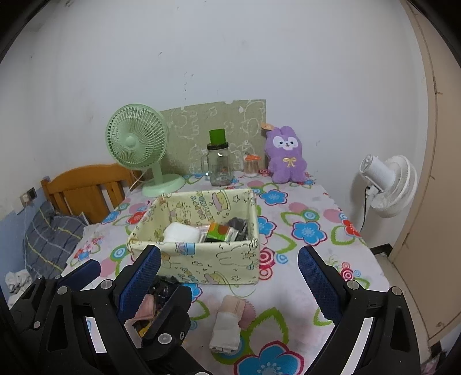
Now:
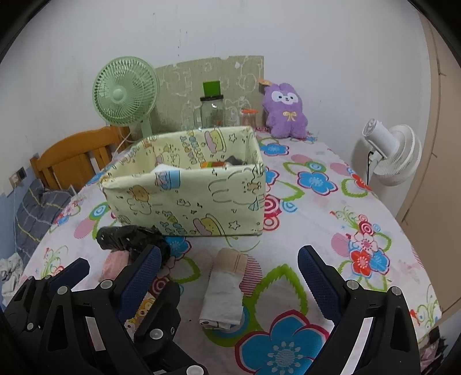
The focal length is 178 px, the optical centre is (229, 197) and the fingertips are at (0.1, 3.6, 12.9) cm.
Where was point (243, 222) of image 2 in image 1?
[243, 276]
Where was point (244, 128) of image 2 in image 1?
[246, 190]
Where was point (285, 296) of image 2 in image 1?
[272, 331]
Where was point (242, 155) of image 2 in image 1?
[244, 213]
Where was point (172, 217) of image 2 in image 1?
[188, 271]
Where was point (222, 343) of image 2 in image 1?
[225, 362]
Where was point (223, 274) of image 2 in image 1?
[227, 314]
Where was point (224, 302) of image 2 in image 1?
[227, 334]
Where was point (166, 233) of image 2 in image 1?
[182, 281]
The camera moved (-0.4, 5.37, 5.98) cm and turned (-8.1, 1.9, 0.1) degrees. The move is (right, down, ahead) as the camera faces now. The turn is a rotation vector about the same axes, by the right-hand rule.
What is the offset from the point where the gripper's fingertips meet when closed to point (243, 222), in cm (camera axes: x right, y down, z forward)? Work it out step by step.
Same point in image 1: (243, 276)
Lens distortion: too large to triangulate
Depth ≈ 20.2 cm
Right of the camera = (x − centre x) × depth / focal length = (243 − 229) × 20.2 / 178 = 1.6 cm
Down from the camera = (y − centre y) × depth / focal length = (222 − 197) × 20.2 / 178 = 2.8 cm
From the fingertips = (right, down, depth) − fingertips = (1.6, 2.8, 20.2) − (0.1, 3.6, 12.9) = (1.5, -0.8, 7.3) cm
Would the fingertips close on that exact spot? no
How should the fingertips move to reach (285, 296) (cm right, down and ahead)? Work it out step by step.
Same point in image 1: (272, 331)
Lens distortion: too large to triangulate
Depth ≈ 15.2 cm
Right of the camera ≈ 5.7 cm
Down from the camera ≈ 9.9 cm
From the fingertips = (right, down, depth) − fingertips = (5.7, 9.9, 15.2) − (0.1, 3.6, 12.9) = (5.6, 6.3, 2.3) cm
Would the fingertips close on that exact spot? no
